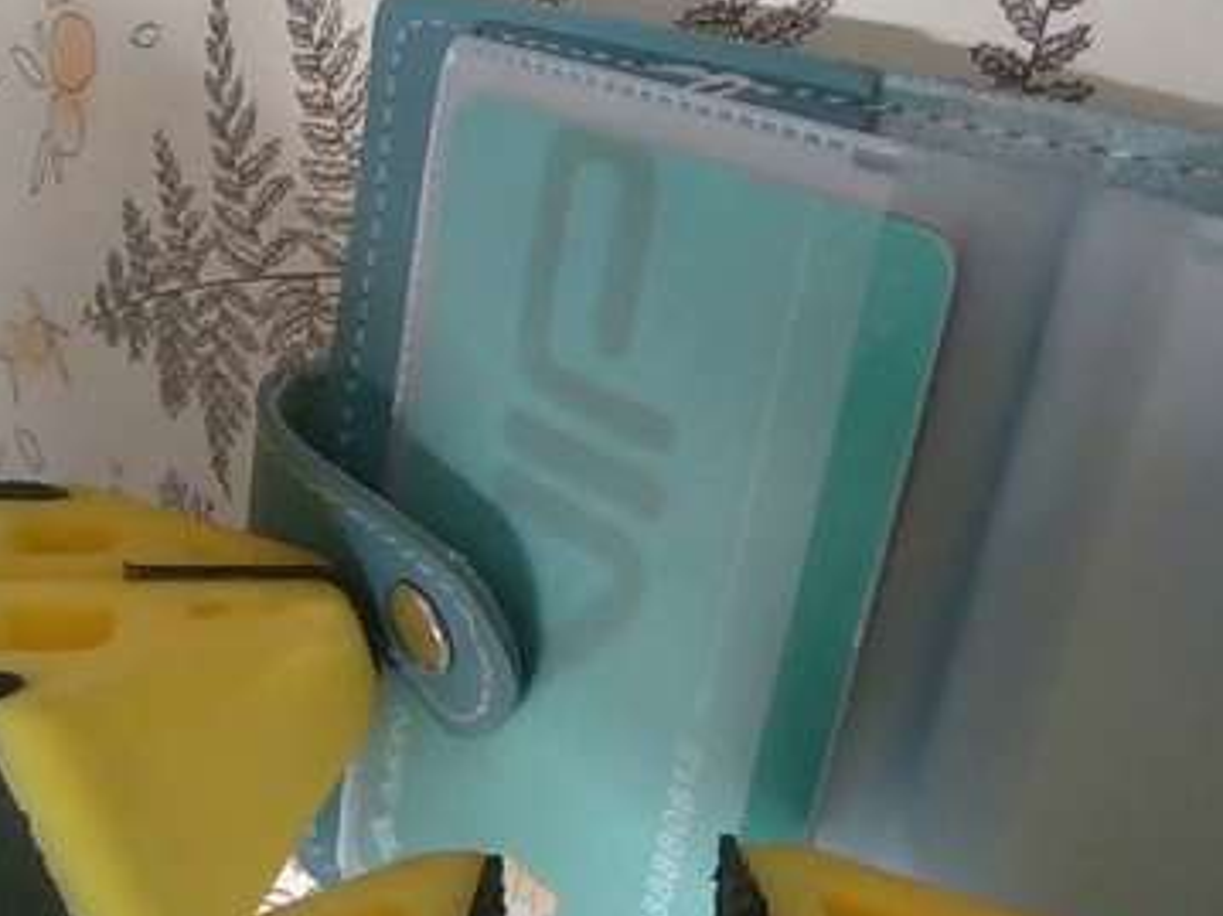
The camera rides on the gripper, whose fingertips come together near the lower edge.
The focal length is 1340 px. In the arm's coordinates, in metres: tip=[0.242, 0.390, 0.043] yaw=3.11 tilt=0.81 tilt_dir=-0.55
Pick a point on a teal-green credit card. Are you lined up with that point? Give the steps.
Teal-green credit card: at (672, 325)
Where the gripper would land if it went straight down: (766, 828)
Offset right in the image ≈ -0.008 m
Offset up in the image ≈ 0.040 m
Image right, in the arm's axes = (cos(yaw), sin(yaw)) = (cos(3.11), sin(3.11)) = (-1.000, 0.032)
Image up, in the arm's axes = (-sin(yaw), cos(yaw)) = (-0.032, -1.000)
Move = offset right × image right + offset up × image up = -0.008 × (-1.000, 0.032) + 0.040 × (-0.032, -1.000) = (0.007, -0.040) m
New position = tip + move = (0.242, 0.390) + (0.007, -0.040) = (0.249, 0.350) m
Distance to move = √(0.007² + (-0.040)²) = 0.041 m
Lined up (within 0.02 m)? 0.041 ≥ 0.02, so no
